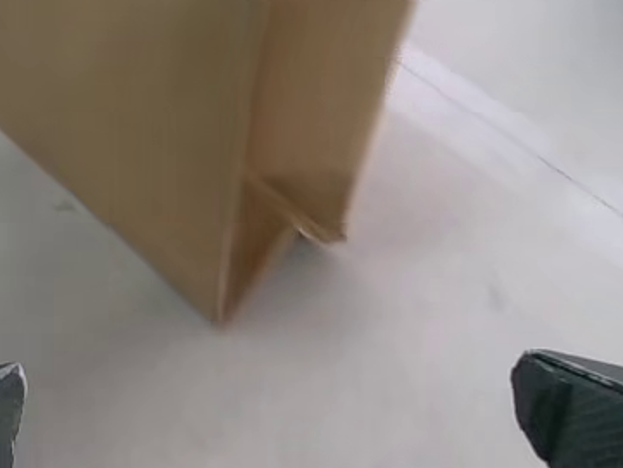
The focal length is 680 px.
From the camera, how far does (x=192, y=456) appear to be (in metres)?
0.212

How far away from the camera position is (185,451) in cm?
21.3

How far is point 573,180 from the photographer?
13.86 inches

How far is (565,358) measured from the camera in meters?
0.098
